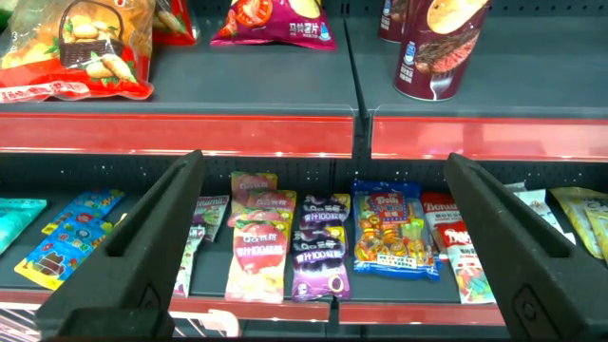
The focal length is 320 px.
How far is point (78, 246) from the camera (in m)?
0.67
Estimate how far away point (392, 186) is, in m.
0.73
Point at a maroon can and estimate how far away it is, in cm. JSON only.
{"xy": [444, 24], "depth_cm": 27.1}
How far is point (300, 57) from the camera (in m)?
0.40
